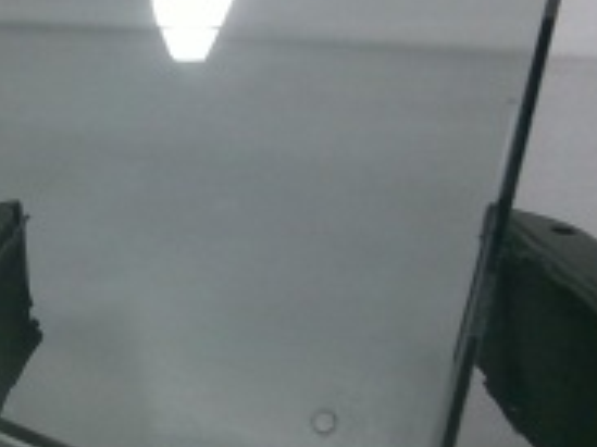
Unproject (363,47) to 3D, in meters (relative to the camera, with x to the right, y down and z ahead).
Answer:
(0.015, -0.041, 0.168)

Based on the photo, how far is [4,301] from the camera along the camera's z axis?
0.077 meters

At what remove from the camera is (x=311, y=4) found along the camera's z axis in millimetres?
179

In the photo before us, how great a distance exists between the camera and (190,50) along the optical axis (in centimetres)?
18.0

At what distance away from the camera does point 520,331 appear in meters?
0.086

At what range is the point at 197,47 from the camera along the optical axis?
181mm

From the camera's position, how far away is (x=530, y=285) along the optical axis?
0.278ft

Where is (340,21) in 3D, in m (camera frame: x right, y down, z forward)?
(0.010, -0.049, 0.174)

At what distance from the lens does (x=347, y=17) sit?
0.572ft

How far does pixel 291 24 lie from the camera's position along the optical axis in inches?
6.97

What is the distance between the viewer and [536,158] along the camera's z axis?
14.7 centimetres

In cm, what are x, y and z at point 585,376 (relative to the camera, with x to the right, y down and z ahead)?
(2.9, 1.5, 7.7)
